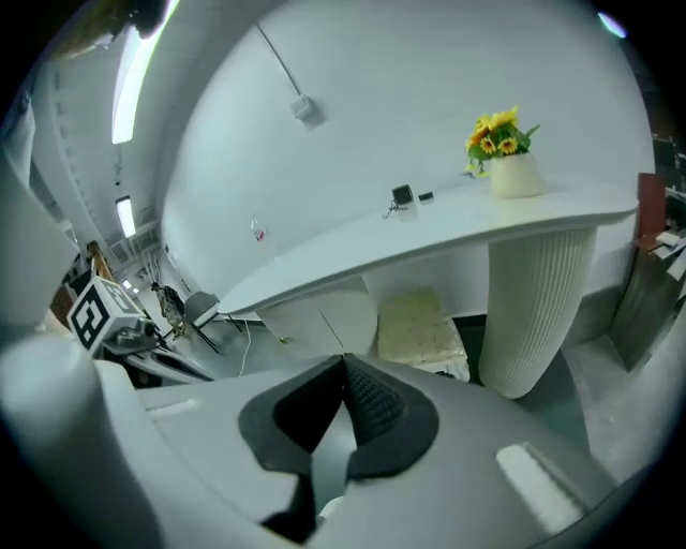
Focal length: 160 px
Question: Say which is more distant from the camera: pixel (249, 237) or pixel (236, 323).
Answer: Pixel (236, 323)

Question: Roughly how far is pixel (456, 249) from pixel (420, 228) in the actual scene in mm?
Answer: 91 mm

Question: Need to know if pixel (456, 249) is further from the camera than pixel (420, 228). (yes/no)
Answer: No

